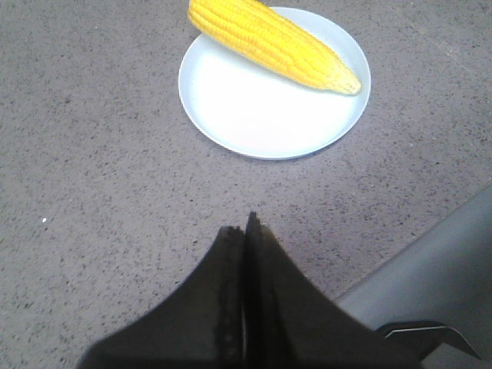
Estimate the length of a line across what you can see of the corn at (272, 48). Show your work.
Physical size ≈ 4.7 cm
Endpoints: (263, 65), (289, 20)
Apparent size = sqrt((289 - 263)^2 + (65 - 20)^2) = 52 px
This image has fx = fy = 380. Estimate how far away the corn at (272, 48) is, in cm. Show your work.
Depth = focal length * physical size / apparent size = 380 * 4.7 / 52 = 34.3 cm
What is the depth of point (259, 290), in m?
0.087
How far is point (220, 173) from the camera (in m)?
0.338
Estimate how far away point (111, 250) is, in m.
0.309
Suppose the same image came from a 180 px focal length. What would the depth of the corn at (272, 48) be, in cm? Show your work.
Depth = focal length * physical size / apparent size = 180 * 4.7 / 52 = 16.3 cm
